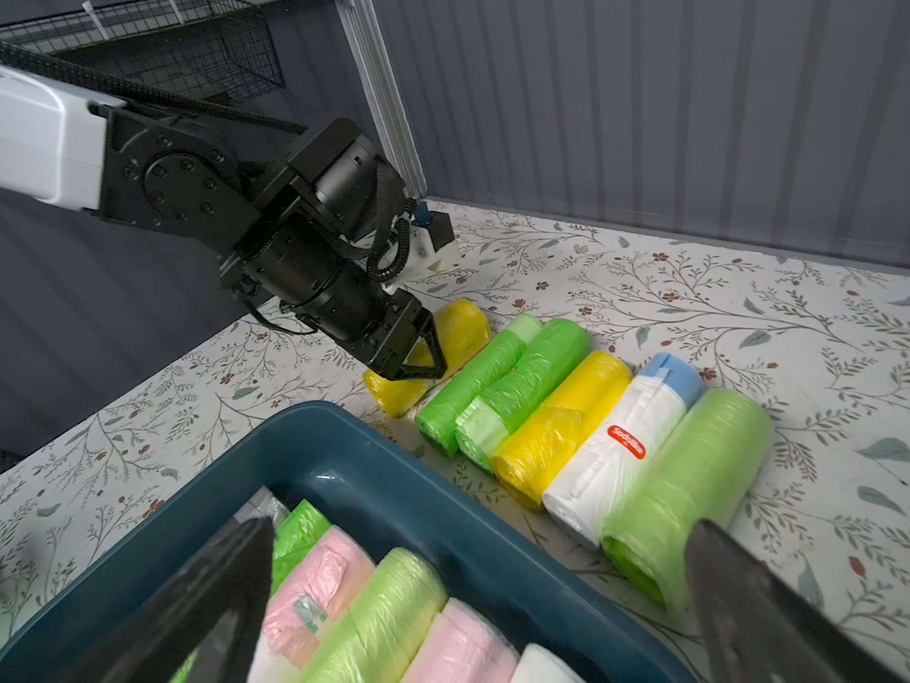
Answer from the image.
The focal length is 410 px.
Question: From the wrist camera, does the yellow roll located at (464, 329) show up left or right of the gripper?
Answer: left

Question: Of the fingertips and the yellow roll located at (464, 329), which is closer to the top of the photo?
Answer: the yellow roll located at (464, 329)

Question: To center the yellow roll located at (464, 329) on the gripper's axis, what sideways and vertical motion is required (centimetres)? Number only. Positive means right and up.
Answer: (-2.2, -12.1)

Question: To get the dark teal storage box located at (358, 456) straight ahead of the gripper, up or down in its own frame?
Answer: down

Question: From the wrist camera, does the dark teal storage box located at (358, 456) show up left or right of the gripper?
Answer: left

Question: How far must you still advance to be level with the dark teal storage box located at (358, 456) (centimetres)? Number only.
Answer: 18.1

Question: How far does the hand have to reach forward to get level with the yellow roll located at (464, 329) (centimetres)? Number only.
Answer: 30.8

